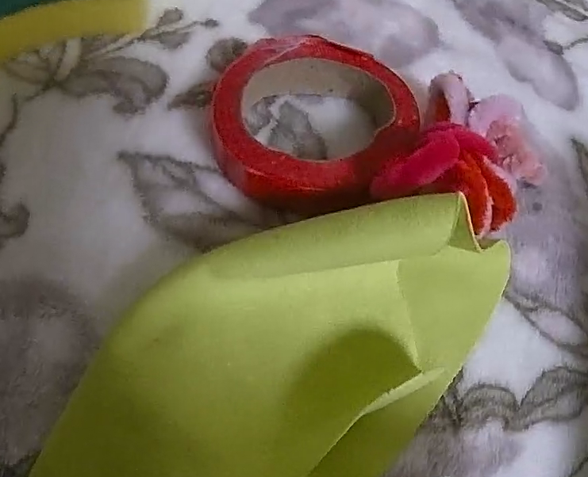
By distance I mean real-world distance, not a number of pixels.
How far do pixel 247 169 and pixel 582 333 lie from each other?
4.41 inches

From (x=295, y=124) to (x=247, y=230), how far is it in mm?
38

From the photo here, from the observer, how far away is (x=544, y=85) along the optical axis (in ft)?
0.57

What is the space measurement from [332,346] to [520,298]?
0.07 metres

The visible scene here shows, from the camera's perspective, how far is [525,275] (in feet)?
0.45

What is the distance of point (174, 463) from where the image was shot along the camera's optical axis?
8.5 centimetres

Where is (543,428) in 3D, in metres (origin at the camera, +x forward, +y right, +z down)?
(0.119, 0.074, 0.049)

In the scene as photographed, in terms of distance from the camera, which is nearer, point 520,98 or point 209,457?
point 209,457

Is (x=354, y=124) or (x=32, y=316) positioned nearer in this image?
(x=32, y=316)

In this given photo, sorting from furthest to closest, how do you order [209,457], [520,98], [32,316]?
[520,98] → [32,316] → [209,457]

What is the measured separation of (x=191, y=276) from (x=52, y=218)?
0.159ft

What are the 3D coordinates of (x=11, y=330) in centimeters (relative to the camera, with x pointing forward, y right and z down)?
(10.7, -7.1, 2.1)

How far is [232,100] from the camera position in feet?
0.42

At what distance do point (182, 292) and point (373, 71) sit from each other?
87mm

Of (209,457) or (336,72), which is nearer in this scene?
(209,457)

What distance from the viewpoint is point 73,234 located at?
0.12m

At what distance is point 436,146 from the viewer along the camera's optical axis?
0.363ft

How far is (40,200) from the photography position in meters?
0.12

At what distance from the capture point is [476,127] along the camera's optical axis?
127mm

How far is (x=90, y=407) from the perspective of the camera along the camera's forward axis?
9.2cm

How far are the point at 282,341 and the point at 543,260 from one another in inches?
3.65

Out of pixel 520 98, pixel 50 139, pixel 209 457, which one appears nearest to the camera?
pixel 209 457

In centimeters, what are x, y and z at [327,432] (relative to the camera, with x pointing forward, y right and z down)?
(9.2, 0.7, 3.8)
